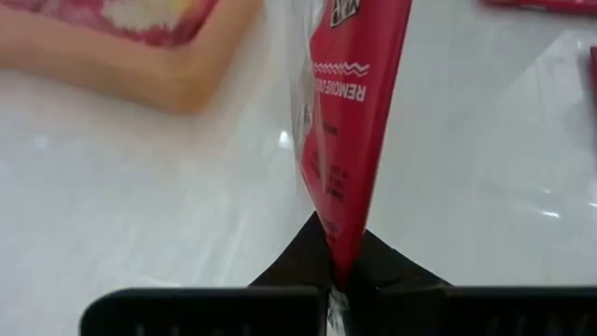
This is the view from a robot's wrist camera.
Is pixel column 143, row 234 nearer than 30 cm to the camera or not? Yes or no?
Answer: Yes
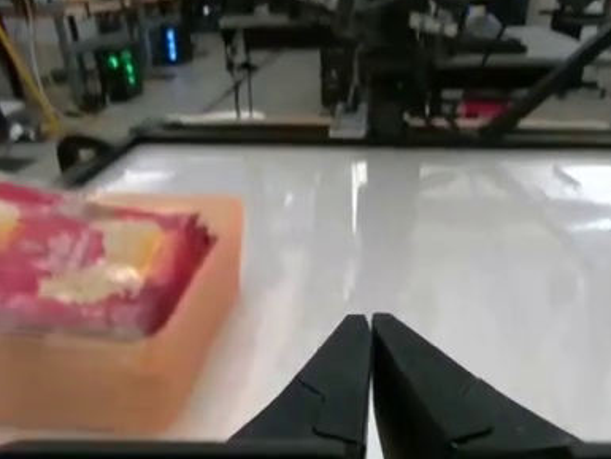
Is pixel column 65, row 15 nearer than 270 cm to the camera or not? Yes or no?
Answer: No
